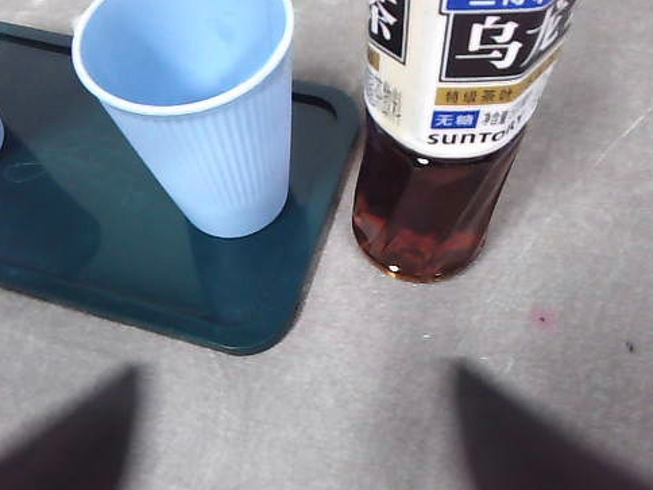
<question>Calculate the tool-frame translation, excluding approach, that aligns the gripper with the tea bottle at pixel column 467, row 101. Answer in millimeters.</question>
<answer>right by 52 millimeters, up by 42 millimeters</answer>
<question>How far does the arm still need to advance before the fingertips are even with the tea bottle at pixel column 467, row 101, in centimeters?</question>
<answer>8.2 centimeters</answer>
